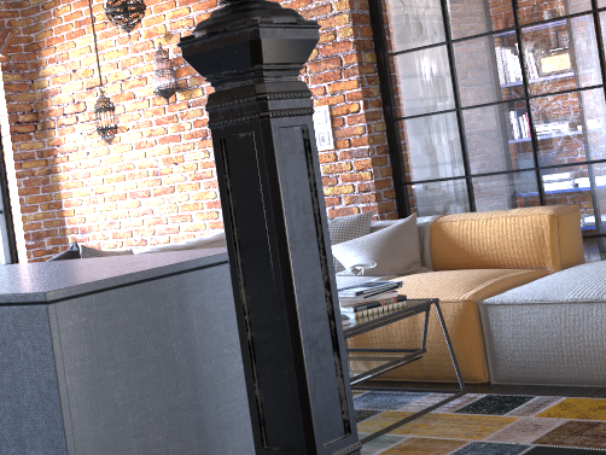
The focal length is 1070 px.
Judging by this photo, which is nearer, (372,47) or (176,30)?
(372,47)

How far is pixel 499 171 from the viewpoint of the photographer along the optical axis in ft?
19.1

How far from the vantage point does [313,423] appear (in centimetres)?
195

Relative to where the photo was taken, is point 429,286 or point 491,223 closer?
point 429,286

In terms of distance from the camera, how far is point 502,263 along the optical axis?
5222mm

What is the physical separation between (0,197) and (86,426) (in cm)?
634

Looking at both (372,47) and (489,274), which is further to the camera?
(372,47)

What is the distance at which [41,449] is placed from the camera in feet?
6.48

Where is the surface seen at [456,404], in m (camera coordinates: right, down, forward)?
(0.59, 0.68, 4.19)

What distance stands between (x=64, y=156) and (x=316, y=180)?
6.06 metres

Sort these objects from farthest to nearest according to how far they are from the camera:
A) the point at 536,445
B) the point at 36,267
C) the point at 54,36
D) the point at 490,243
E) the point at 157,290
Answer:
the point at 54,36, the point at 490,243, the point at 536,445, the point at 36,267, the point at 157,290

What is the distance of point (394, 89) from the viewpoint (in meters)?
6.16

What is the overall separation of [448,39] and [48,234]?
11.7ft

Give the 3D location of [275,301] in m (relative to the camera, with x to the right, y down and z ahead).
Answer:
(-0.05, 0.13, 1.96)

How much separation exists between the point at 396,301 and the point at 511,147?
6.29ft

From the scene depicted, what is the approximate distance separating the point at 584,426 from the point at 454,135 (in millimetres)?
2582

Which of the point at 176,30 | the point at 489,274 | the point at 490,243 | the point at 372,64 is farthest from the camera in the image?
the point at 176,30

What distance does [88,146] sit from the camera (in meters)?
7.59

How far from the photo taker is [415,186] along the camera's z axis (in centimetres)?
616

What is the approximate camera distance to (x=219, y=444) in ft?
7.29

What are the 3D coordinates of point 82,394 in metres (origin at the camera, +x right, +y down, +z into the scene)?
(-0.40, 0.30, 1.96)

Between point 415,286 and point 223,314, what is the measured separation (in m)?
2.66

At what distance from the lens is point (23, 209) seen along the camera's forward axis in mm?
7833
